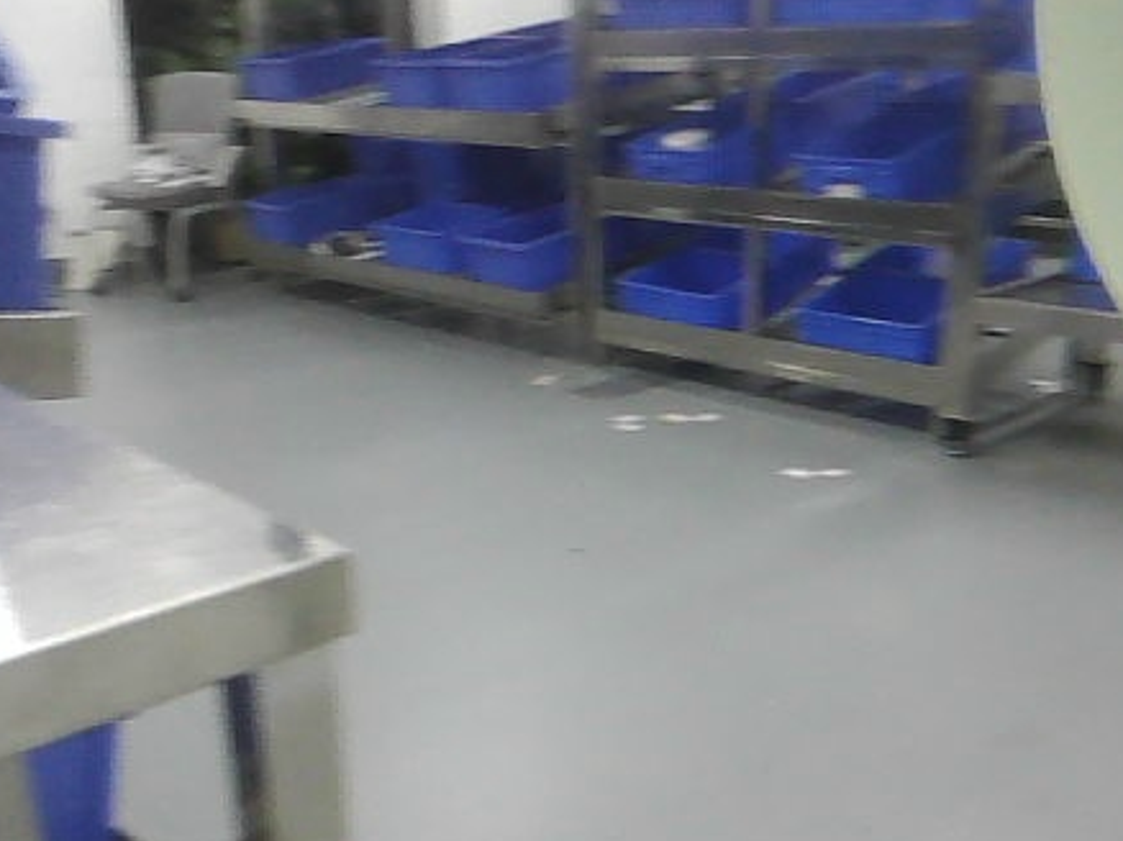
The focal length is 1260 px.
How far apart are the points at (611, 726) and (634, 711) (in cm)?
7.9
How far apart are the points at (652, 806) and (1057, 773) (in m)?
0.582
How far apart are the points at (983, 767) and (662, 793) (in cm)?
46.7
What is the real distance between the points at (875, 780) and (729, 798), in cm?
20.9
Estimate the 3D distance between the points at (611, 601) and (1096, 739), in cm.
94.7
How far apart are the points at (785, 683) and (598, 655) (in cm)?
33.6
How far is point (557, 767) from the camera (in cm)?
184.1
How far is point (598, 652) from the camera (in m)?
2.186
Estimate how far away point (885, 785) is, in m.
1.764
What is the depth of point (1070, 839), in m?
1.632
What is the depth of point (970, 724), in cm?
189.5
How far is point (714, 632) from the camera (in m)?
2.261
